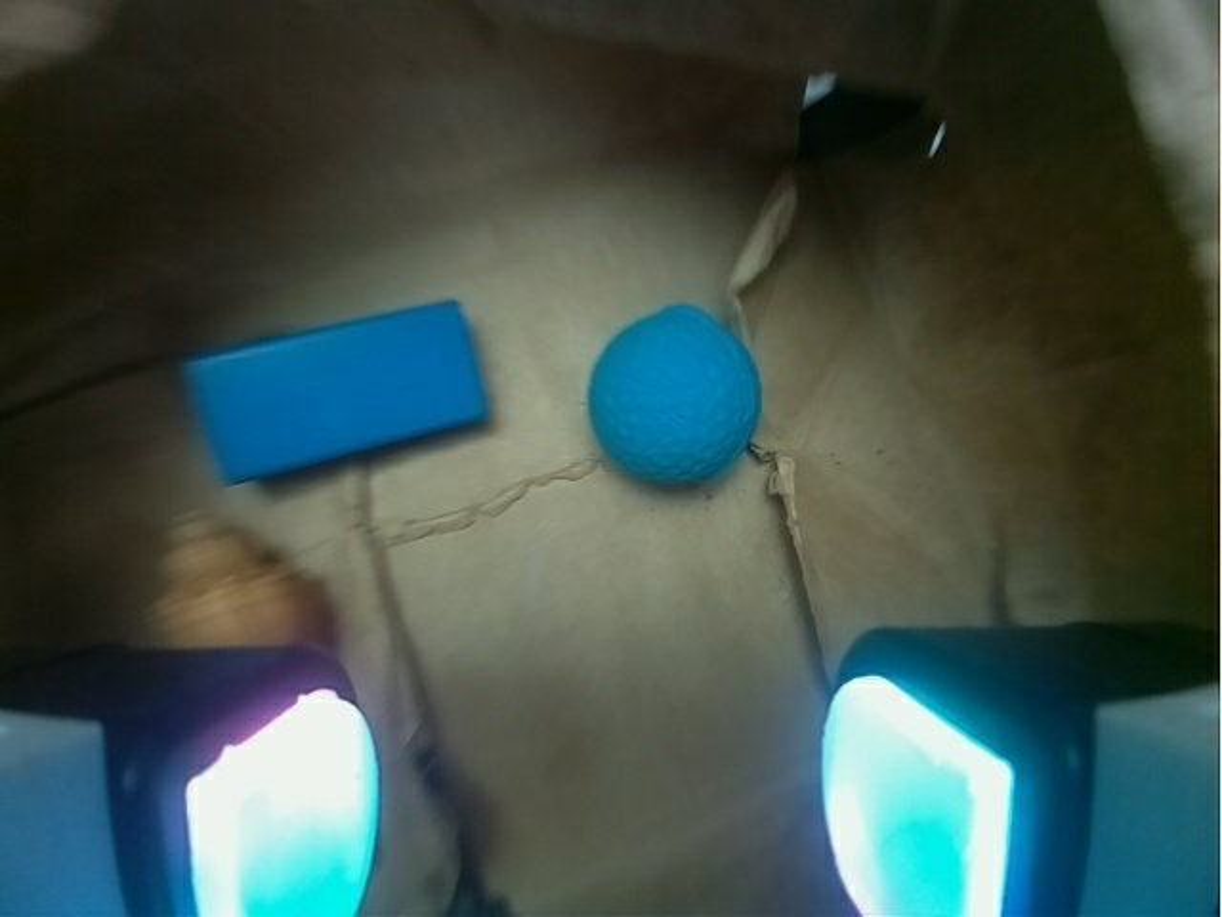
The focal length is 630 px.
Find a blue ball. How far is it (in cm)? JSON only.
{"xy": [674, 396], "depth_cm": 13.6}
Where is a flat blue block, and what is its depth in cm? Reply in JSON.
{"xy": [338, 392], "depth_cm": 14.4}
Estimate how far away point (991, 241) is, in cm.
14.4
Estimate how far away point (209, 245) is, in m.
0.15
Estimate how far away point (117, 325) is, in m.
0.15
